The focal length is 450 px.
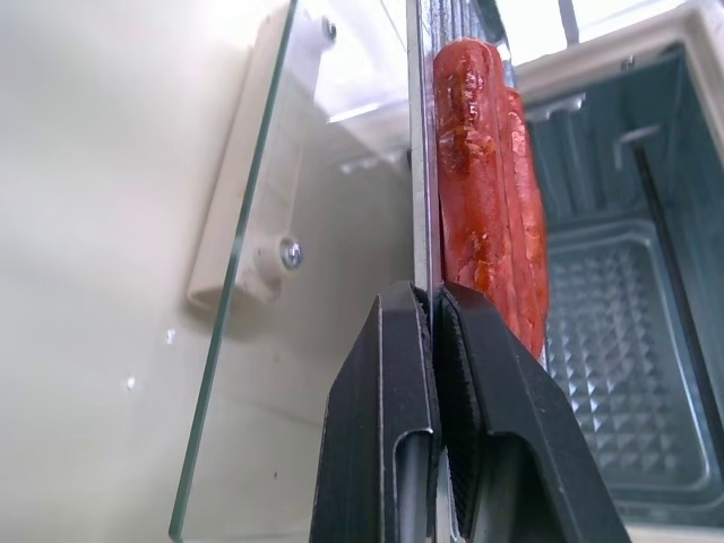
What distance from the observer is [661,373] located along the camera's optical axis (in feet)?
0.982

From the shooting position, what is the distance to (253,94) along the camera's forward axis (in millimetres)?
202

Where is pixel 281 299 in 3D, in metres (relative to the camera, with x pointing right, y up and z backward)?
(-0.032, -0.012, -0.191)

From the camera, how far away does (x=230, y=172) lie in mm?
178

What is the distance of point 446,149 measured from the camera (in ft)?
0.373

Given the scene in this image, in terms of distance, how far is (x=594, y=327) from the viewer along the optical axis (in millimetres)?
342

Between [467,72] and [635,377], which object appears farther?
[635,377]

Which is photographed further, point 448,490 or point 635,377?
point 635,377

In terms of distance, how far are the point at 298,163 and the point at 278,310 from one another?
0.078 meters

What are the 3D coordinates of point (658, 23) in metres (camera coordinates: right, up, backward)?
(0.160, 0.131, -0.233)

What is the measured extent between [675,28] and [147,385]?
29.5cm

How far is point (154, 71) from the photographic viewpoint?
156 mm

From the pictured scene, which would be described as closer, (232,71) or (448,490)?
(448,490)

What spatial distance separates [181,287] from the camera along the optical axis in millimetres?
147

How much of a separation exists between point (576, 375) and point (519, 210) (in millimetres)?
259

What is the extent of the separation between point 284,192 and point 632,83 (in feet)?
0.704

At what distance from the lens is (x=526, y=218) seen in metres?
0.128
